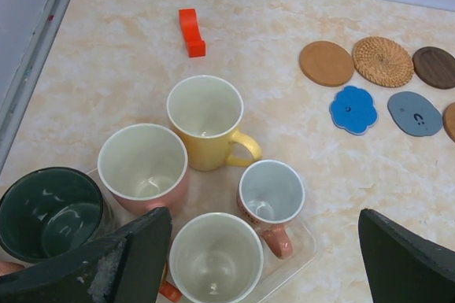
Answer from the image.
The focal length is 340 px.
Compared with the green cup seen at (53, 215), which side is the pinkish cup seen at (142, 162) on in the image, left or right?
right

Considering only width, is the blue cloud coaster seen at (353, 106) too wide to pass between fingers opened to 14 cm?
No

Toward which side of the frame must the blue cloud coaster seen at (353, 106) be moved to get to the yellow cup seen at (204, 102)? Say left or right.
left

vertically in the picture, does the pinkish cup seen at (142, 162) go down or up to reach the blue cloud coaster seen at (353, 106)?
up

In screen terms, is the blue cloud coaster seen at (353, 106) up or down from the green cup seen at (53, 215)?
up

